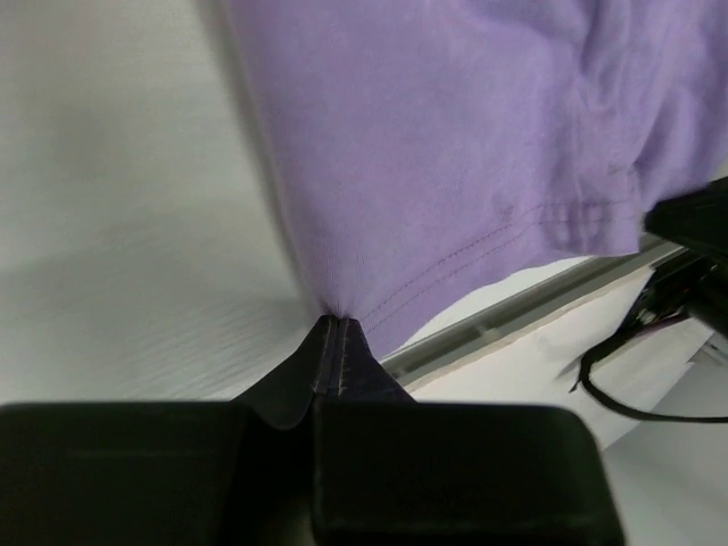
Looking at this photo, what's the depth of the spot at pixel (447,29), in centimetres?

11.8 cm.

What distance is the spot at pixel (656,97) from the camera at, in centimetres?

18.2 cm.

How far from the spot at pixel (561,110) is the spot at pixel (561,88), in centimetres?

1.0 cm.

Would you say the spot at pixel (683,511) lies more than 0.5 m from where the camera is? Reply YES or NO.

YES.

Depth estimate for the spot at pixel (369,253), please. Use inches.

6.0 in.

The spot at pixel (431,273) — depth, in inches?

7.1 in.

